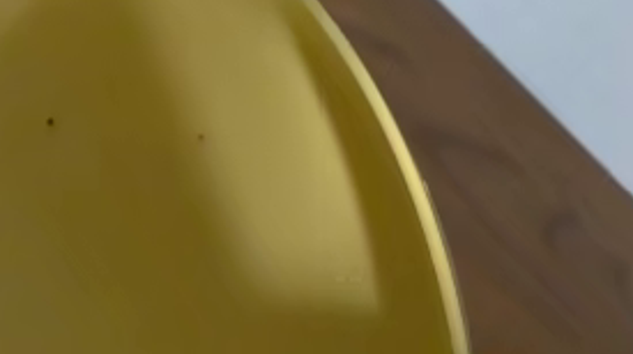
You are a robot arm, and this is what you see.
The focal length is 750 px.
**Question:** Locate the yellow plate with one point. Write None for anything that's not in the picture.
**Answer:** (79, 256)

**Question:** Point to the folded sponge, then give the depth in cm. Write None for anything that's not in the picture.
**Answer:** None

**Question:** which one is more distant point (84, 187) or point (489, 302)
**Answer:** Point (489, 302) is further.

